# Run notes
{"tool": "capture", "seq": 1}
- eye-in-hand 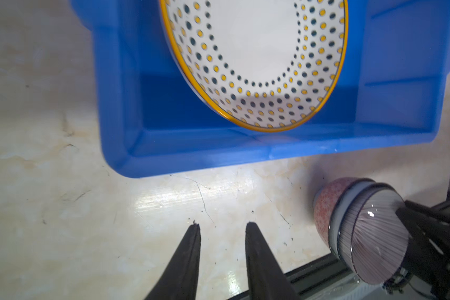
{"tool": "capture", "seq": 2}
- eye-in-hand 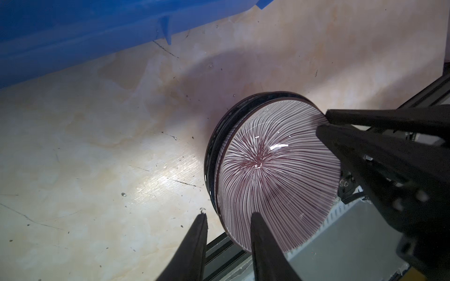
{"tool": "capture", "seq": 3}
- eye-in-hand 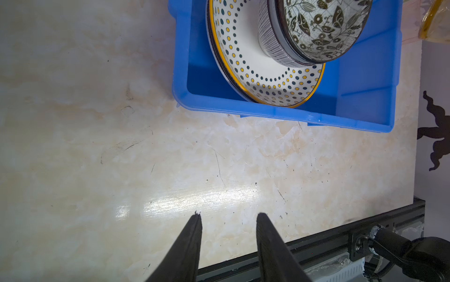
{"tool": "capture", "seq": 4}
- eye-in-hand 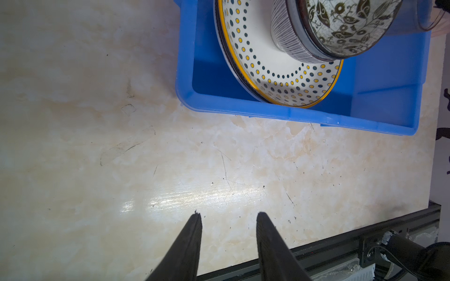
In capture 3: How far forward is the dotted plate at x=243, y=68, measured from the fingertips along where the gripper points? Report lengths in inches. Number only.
7
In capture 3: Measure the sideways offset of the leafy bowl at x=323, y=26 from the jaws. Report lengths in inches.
5 to the right
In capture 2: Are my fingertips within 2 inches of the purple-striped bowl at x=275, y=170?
no
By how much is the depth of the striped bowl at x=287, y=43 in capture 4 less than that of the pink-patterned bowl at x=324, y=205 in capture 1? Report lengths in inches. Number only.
3
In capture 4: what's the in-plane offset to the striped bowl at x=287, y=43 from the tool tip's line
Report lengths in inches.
3 to the right and 4 up
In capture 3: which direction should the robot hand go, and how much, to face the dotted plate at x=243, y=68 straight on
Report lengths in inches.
1 to the right and 3 up
